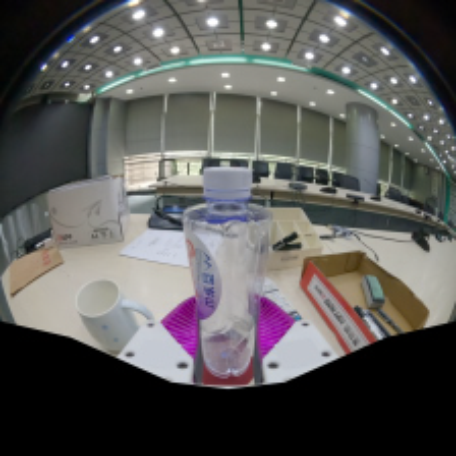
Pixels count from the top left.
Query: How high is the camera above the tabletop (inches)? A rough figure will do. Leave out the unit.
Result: 11
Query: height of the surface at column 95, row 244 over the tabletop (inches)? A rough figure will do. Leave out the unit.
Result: 0
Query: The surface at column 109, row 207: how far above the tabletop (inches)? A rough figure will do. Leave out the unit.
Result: 5
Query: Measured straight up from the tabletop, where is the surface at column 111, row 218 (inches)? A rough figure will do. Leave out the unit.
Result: 4
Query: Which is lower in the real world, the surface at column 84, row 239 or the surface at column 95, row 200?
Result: surface at column 84, row 239
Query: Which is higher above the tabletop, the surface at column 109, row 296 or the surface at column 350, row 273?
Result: surface at column 109, row 296
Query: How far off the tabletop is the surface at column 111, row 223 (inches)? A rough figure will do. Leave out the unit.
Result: 3
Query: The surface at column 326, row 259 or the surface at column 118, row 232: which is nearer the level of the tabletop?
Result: surface at column 118, row 232
